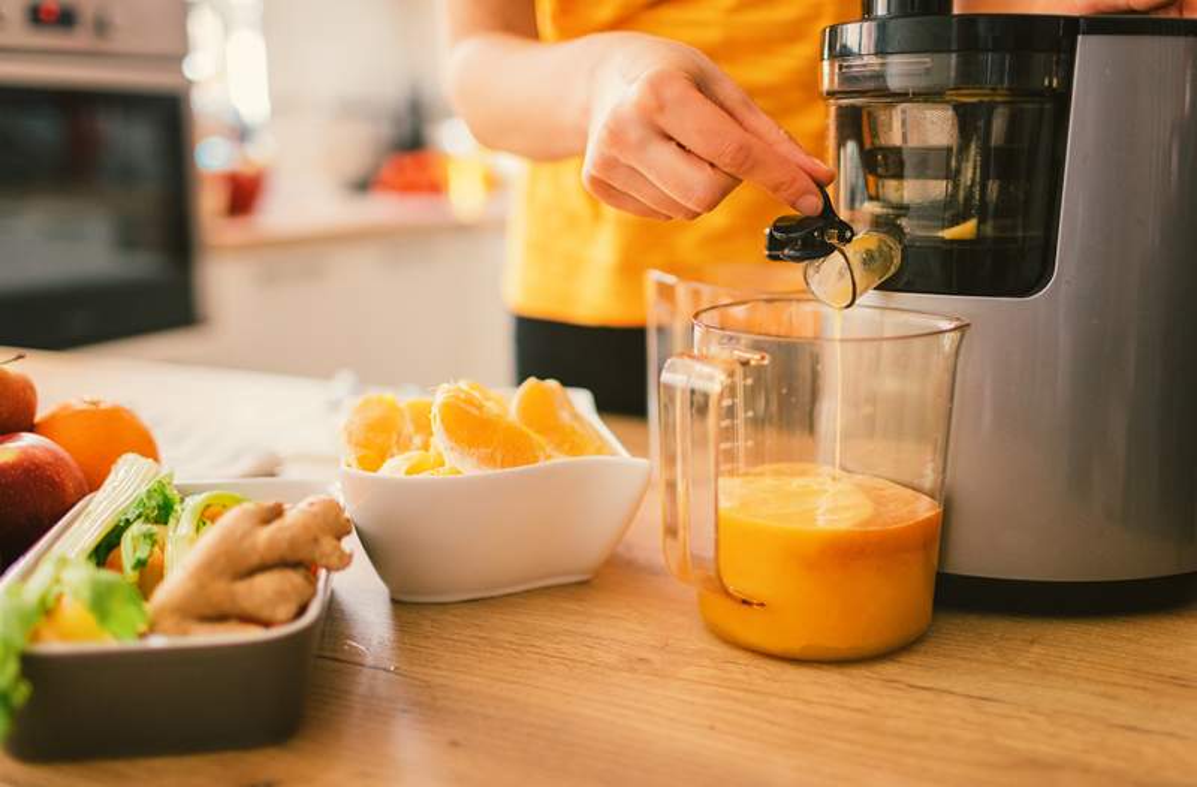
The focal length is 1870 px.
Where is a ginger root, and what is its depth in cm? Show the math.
Position in the image: (252, 569)
Opposite edges: (150, 624), (344, 516)
Size in the image = √((344 - 150)² + (624 - 516)²) = 222 px
Physical size ≈ 9.3 cm
Depth = focal length × physical size / size in the image = 1870 × 9.3 / 222 = 78.3 cm
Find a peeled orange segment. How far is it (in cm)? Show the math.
Position in the image: (481, 433)
Opposite edges: (433, 407), (540, 461)
Size in the image = √((540 - 433)² + (461 - 407)²) = 120 px
Physical size ≈ 5.9 cm
Depth = focal length × physical size / size in the image = 1870 × 5.9 / 120 = 91.9 cm
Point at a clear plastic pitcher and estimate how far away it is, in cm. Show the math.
Position in the image: (810, 472)
Opposite edges: (804, 657), (813, 301)
Size in the image = √((813 - 804)² + (657 - 301)²) = 356 px
Physical size ≈ 16.7 cm
Depth = focal length × physical size / size in the image = 1870 × 16.7 / 356 = 87.7 cm
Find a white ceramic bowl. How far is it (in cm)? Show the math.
Position in the image: (497, 524)
Opposite edges: (362, 545), (641, 497)
Size in the image = √((641 - 362)² + (545 - 497)²) = 283 px
Physical size ≈ 14.0 cm
Depth = focal length × physical size / size in the image = 1870 × 14.0 / 283 = 92.5 cm
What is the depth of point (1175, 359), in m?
0.91
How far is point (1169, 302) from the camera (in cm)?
90.2
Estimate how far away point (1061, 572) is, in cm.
91.7
